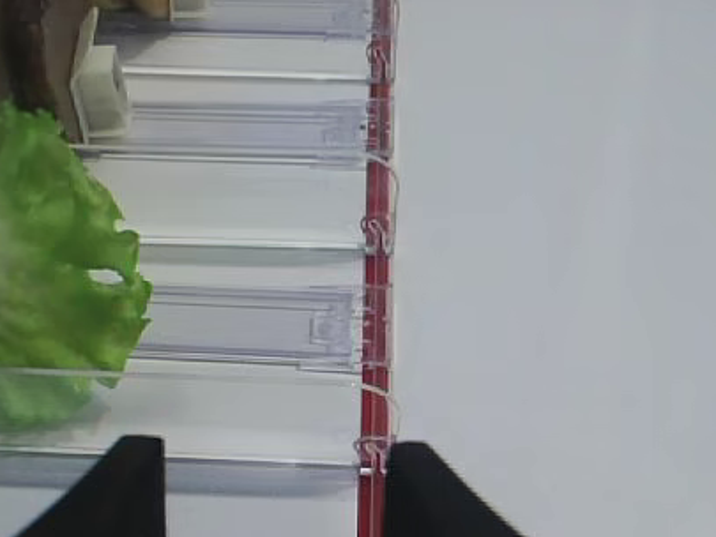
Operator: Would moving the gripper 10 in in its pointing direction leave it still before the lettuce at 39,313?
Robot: No.
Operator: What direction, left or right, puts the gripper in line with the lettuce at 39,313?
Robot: Left.
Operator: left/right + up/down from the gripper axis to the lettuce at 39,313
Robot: 3.3 in to the left; 1.8 in down.
